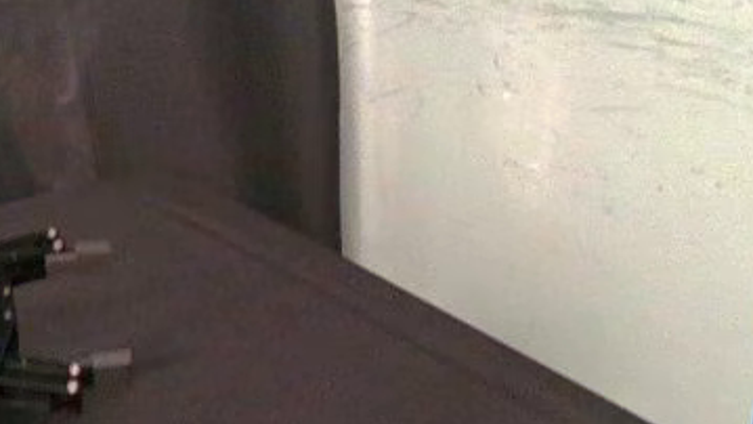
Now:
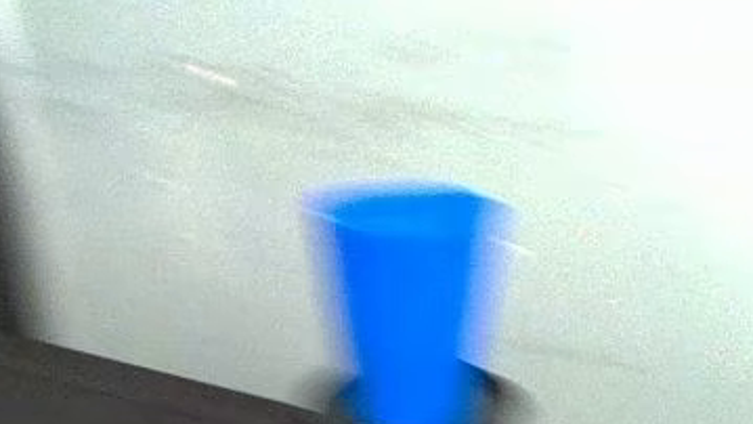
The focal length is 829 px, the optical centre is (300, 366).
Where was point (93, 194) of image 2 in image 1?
[424, 93]
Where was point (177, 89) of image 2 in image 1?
out of view
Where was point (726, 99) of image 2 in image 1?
out of view
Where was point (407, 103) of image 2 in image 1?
out of view
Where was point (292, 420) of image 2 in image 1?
out of view
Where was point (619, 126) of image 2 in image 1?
out of view
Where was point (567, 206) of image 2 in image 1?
out of view
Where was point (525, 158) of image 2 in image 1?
out of view
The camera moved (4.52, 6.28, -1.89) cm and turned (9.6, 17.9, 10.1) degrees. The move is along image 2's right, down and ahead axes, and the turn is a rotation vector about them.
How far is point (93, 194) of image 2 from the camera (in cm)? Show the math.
Same point in image 1: (424, 93)
Lens distortion: small
Corrected for the turn = (424, 93) rotated by (-9.6, -17.9, -10.1) degrees = (127, 244)
Parallax in y = 244 - 194 = 50 px
Pixels from centre = 244 - 366 = -122 px
Depth = (focal length × move down - pixels from centre × move ahead) / parallax = (829 × 6.28 - (-122) × (-1.89)) / 50 = (5206.12 - 230.58) / 50 = 4975.54 / 50 = 99.5 cm
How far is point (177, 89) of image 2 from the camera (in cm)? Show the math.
Same point in image 1: out of view, so can't triangulate
Depth by eye ≈ 84.8 cm
